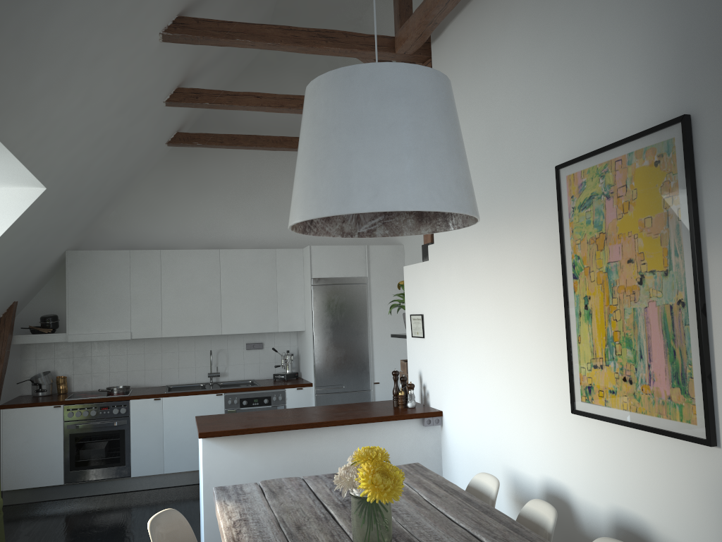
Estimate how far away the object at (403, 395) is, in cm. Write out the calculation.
Edge pixels: (403, 379), (402, 408)
Real size ≈ 21.6 cm
Apparent size = √((403 - 402)² + (408 - 379)²) = 29 px
Focal length ≈ 630 px
Depth = focal length · real size / apparent size = 630 · 21.6 / 29 = 469.2 cm
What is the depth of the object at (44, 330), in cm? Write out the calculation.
Edge pixels: (28, 329), (55, 331)
Real size ≈ 27.7 cm
Apparent size = √((55 - 28)² + (331 - 329)²) = 27 px
Depth = focal length · real size / apparent size = 630 · 27.7 / 27 = 646.3 cm
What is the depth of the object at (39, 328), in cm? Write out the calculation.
Edge pixels: (28, 327), (54, 331)
Real size ≈ 25.6 cm
Apparent size = √((54 - 28)² + (331 - 327)²) = 26 px
Depth = focal length · real size / apparent size = 630 · 25.6 / 26 = 620.3 cm
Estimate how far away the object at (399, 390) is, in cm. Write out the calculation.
Edge pixels: (399, 371), (400, 408)
Real size ≈ 28.1 cm
Apparent size = √((400 - 399)² + (408 - 371)²) = 37 px
Depth = focal length · real size / apparent size = 630 · 28.1 / 37 = 478.5 cm
